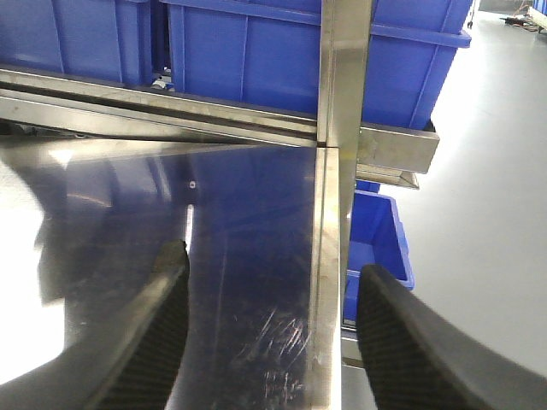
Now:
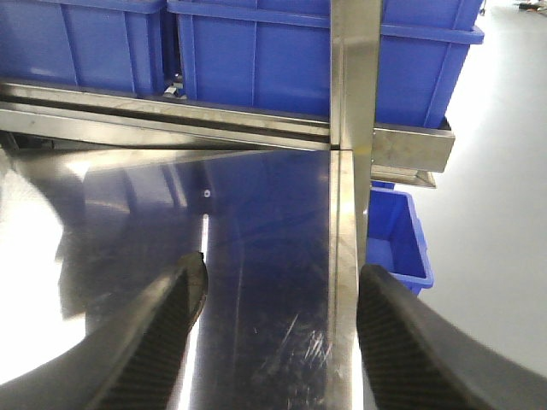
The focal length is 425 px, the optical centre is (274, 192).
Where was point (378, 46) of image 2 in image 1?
[366, 46]
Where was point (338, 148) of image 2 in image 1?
[325, 145]
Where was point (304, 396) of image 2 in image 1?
[282, 382]
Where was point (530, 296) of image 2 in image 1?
[508, 303]
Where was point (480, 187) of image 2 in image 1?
[463, 195]
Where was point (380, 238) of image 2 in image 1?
[363, 242]
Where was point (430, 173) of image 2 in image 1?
[414, 175]
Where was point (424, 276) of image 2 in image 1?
[405, 278]
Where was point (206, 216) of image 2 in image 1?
[191, 206]
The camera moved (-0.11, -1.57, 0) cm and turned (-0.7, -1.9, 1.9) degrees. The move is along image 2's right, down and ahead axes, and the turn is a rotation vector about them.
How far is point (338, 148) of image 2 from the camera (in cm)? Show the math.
Same point in image 1: (325, 145)
Lens distortion: small
Without the rotation = (325, 145) rotated by (0.7, 1.9, -1.9) degrees = (338, 138)
Shift in y = 138 - 148 = -10 px
Pixels from centre = 138 - 192 = -54 px
Depth = (focal length · move down - pixels from centre · move ahead) / shift = (425 · (-1.57) - (-54) · 0) / (-10) = (-667.25 - 0) / (-10) = -667.25 / (-10) = 66.7 cm
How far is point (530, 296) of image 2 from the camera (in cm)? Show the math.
Same point in image 1: (508, 303)
Lens distortion: small
Without the rotation = (508, 303) rotated by (0.7, 1.9, -1.9) degrees = (530, 291)
Shift in y = 291 - 296 = -5 px, too small to triangulate
Estimated depth ≈ 133.8 cm
